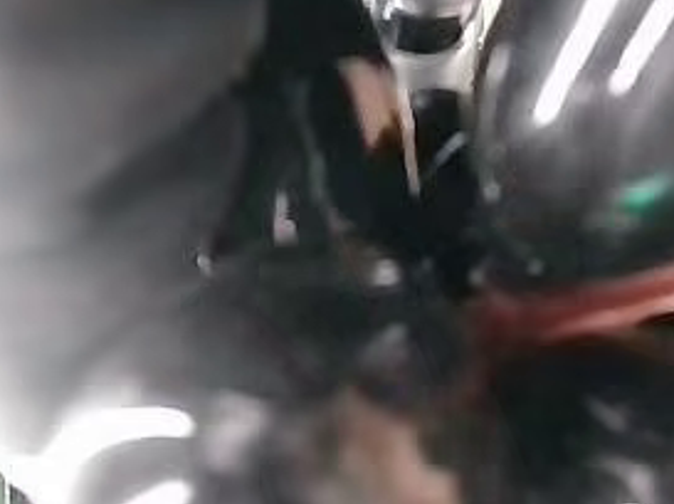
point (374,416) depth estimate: 54 mm
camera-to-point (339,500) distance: 52 mm
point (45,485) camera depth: 57 mm
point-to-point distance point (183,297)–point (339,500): 19 mm
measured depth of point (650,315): 64 mm
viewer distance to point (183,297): 58 mm
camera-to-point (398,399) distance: 55 mm
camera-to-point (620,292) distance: 62 mm
